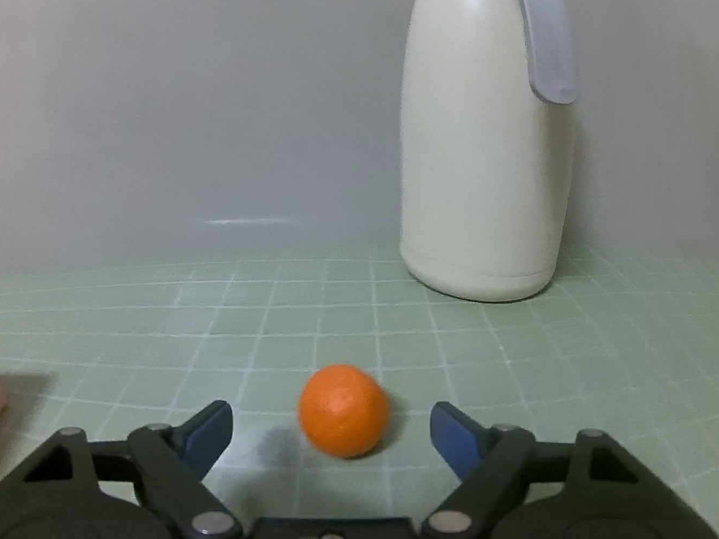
For the small orange @ x=344, y=412 versus the tall white thermos jug in the camera frame, the vertical direction is down.
In the photo, the small orange @ x=344, y=412 appears, relative to the tall white thermos jug, more to the left.
